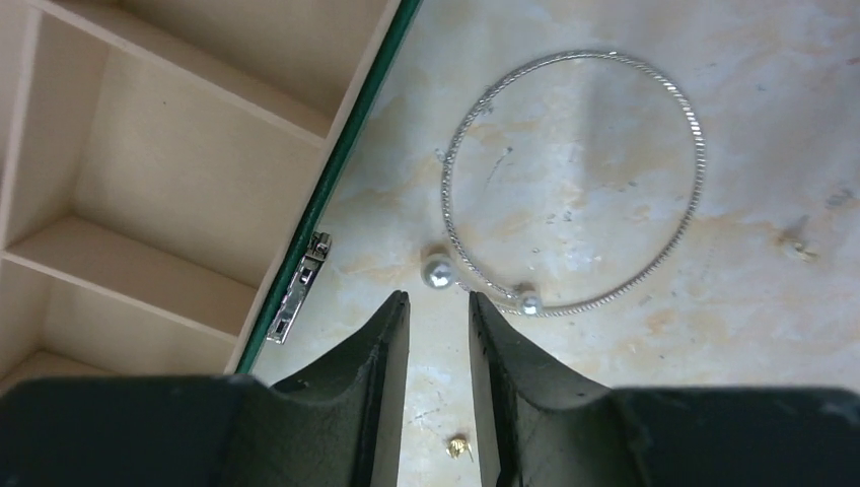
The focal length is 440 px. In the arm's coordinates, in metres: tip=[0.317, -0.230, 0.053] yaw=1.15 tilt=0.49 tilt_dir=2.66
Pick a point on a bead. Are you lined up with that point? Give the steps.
Bead: pixel (437, 266)
Going straight down, the gripper lands at: (434, 258)
Offset right in the picture ≈ 0.001 m
Offset up in the picture ≈ -0.003 m
Picture right, in the arm's axes = (cos(yaw), sin(yaw)) = (cos(1.15), sin(1.15)) = (0.408, 0.913)
Picture up, in the arm's axes = (-sin(yaw), cos(yaw)) = (-0.913, 0.408)
Move = offset right * picture right + offset up * picture up = 0.001 * (0.408, 0.913) + (-0.003) * (-0.913, 0.408) = (0.003, 0.000) m
New position = tip + move = (0.317, -0.230) + (0.003, 0.000) = (0.320, -0.230) m
Length of the move = sqrt(0.003^2 + 0.000^2) = 0.003 m
Lined up (within 0.02 m)? 0.003 < 0.02, so yes
